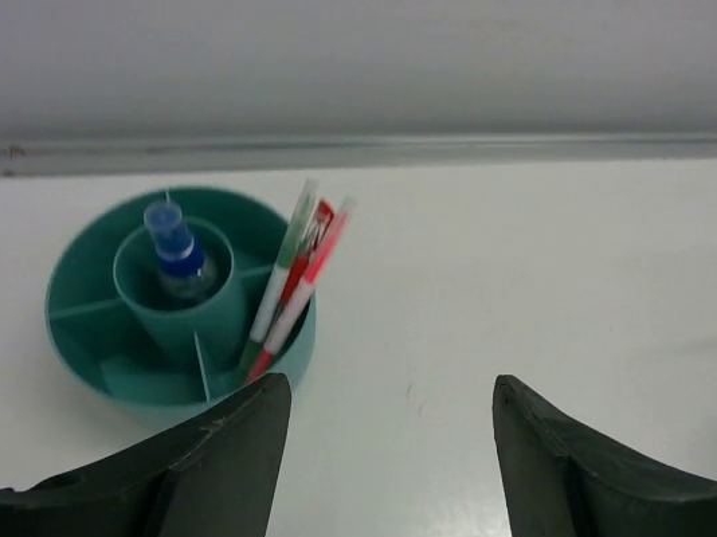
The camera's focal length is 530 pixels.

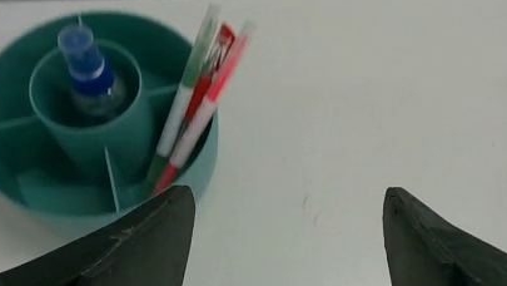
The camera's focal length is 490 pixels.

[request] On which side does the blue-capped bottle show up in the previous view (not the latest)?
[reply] left
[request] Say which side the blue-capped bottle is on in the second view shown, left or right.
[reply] left
